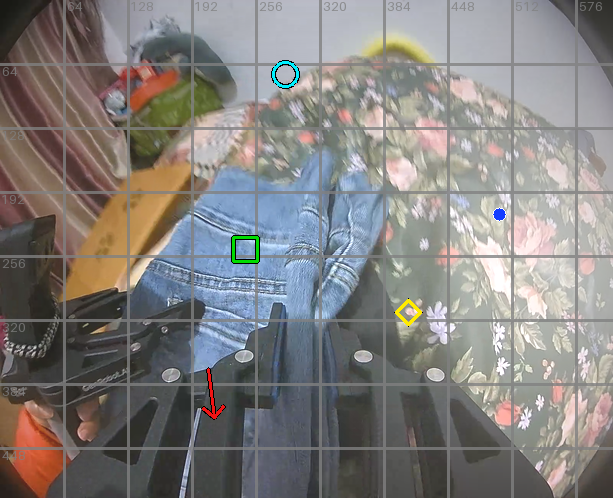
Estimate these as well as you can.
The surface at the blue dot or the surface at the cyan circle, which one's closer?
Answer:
surface at the blue dot
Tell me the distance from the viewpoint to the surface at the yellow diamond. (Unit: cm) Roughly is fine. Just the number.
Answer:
15
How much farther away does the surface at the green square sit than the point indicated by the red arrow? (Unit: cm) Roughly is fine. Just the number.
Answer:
13
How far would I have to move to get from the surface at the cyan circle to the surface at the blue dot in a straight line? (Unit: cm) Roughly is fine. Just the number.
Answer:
121
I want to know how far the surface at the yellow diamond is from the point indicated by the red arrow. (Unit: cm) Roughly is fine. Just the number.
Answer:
14
